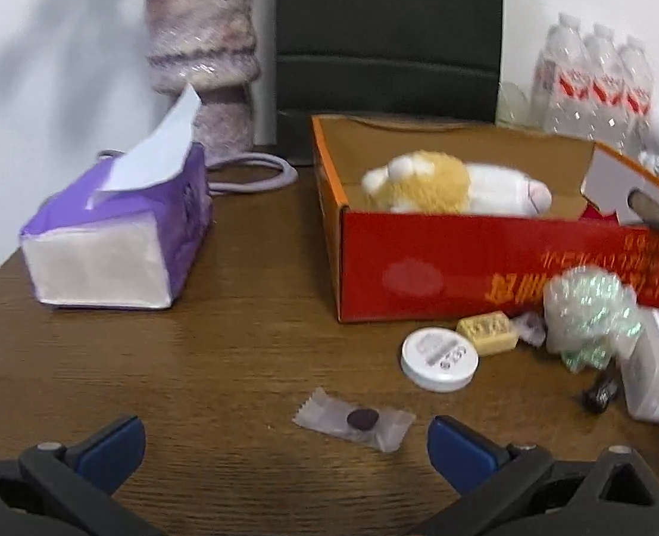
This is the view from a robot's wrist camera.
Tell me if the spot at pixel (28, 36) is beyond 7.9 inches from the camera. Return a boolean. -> True
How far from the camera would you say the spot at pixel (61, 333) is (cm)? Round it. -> 24 centimeters.
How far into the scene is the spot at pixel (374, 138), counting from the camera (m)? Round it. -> 0.42 meters.
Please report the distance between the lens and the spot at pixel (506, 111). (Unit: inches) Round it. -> 22 inches.
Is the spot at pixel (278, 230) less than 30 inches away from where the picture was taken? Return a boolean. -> True
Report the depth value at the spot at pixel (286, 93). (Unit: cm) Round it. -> 46 centimeters.
